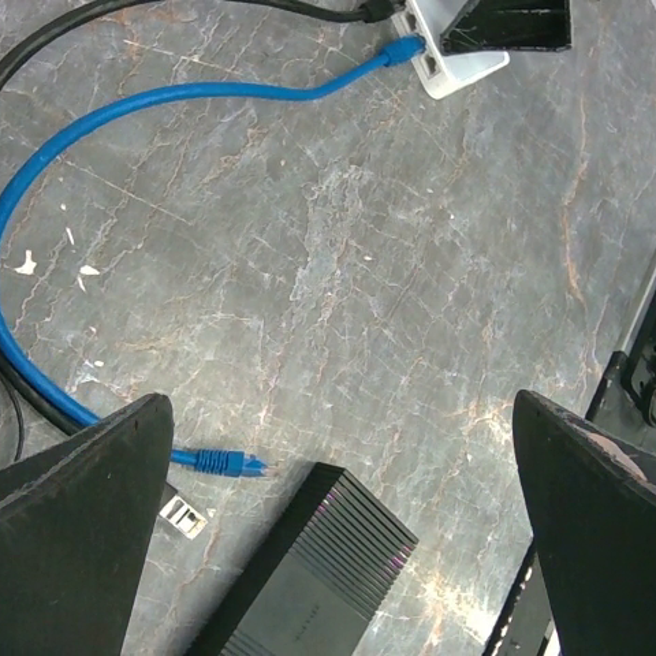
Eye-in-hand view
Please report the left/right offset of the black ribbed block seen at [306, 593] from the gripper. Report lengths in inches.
Probably 0.7 inches left.

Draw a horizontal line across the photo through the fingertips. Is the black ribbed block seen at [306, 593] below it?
Yes.

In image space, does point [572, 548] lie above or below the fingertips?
Point [572, 548] appears below the fingertips in the photo.

